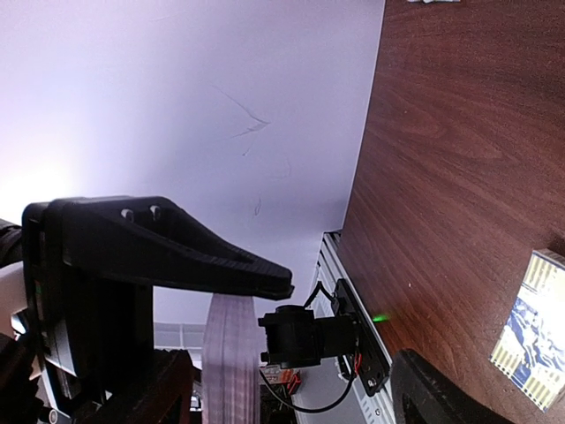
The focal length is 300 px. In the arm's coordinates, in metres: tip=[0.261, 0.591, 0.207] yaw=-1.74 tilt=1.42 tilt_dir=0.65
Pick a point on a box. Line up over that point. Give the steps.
Box: pixel (528, 352)
Where the gripper would land: right of the image
Error right in the image ≈ -0.025 m
Error up in the image ≈ -0.026 m
Image right, in the arm's axes = (cos(yaw), sin(yaw)) = (cos(-1.74), sin(-1.74)) = (-0.168, -0.986)
Image up, in the arm's axes = (-sin(yaw), cos(yaw)) = (0.986, -0.168)
Move = error right × image right + error up × image up = -0.025 × (-0.168, -0.986) + (-0.026) × (0.986, -0.168) = (-0.021, 0.029) m
New position = tip + move = (0.261, 0.591) + (-0.021, 0.029) = (0.240, 0.620) m
Distance to move = √((-0.021)² + 0.029²) = 0.036 m
Lined up before moving (within 0.02 m)? 0.036 ≥ 0.02, so no
